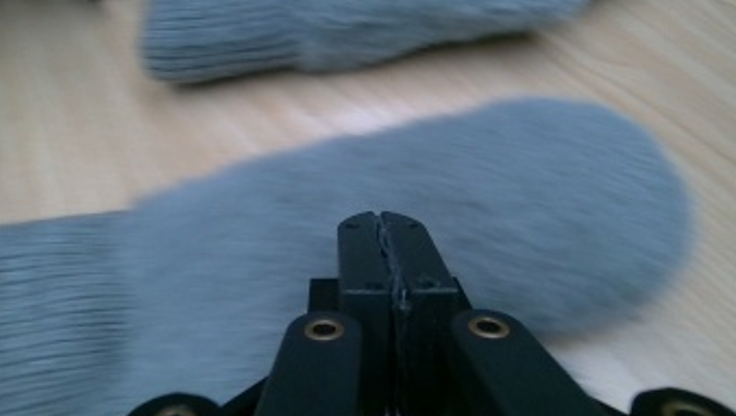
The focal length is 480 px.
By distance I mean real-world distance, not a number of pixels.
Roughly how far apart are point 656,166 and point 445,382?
0.421 ft

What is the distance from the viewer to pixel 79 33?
21.4 centimetres

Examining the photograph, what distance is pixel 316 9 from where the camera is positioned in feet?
0.58

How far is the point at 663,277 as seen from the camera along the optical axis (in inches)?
5.92

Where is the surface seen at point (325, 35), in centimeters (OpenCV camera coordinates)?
(-1.7, -6.6, 18.2)

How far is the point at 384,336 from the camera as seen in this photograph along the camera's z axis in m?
0.08

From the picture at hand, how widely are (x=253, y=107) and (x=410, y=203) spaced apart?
84mm

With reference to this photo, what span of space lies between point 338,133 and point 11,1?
18.7 cm

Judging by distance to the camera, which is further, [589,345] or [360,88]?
[360,88]

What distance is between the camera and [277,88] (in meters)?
0.20

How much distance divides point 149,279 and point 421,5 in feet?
0.46

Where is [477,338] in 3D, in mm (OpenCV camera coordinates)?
(15, 19, 68)

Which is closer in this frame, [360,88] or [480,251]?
[480,251]

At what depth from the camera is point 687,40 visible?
0.21m

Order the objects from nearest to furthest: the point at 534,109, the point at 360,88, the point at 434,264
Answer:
the point at 434,264, the point at 534,109, the point at 360,88

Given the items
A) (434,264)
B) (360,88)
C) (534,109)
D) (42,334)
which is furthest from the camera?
(360,88)

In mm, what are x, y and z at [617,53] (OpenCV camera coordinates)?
(105, -65, 207)

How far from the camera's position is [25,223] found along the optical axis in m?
0.16

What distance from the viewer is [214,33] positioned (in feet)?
0.58

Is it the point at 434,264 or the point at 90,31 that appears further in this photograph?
the point at 90,31

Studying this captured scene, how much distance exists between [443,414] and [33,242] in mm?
150

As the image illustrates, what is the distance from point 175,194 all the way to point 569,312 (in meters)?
0.13

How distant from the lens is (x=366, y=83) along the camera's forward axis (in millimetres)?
197
